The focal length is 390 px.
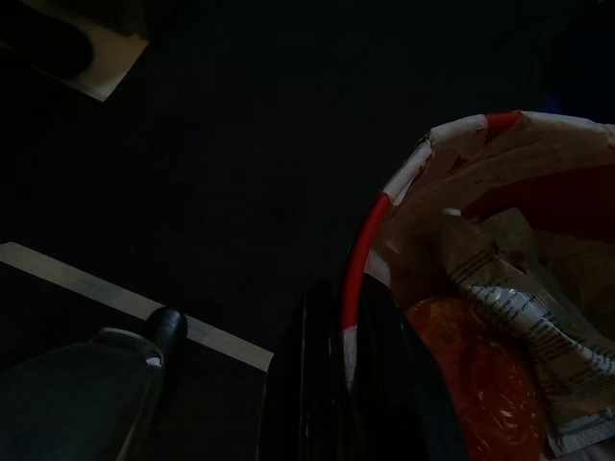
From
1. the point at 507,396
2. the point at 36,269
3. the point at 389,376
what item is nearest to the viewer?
the point at 389,376

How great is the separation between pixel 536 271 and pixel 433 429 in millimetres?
106

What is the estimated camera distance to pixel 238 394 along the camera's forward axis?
62.8 centimetres

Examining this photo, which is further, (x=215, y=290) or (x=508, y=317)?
(x=215, y=290)

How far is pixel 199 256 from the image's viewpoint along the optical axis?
0.667 meters

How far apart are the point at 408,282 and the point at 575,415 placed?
0.238ft

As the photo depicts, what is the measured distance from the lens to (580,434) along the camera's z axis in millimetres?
137

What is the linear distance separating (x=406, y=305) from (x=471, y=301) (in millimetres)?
23

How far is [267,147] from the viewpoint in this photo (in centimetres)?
75.3

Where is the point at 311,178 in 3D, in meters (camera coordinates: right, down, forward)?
(0.008, -0.095, 0.758)

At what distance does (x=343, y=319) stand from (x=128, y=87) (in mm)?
775

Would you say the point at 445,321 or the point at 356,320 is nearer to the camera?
the point at 356,320

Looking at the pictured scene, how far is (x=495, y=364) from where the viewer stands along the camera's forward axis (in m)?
0.134

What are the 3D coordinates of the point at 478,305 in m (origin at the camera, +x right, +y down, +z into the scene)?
(0.060, 0.028, 0.136)

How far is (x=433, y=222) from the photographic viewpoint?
0.447 feet

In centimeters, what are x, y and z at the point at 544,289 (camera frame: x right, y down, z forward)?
(8.3, 2.2, 13.5)

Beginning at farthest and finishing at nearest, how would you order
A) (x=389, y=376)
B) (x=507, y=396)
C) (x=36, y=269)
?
(x=36, y=269) → (x=507, y=396) → (x=389, y=376)

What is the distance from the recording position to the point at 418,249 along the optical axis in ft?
0.465

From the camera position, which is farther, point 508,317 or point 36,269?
point 36,269

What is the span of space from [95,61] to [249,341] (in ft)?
1.906

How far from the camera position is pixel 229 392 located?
626 millimetres

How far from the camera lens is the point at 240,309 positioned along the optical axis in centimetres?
66.0

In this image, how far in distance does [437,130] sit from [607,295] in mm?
108
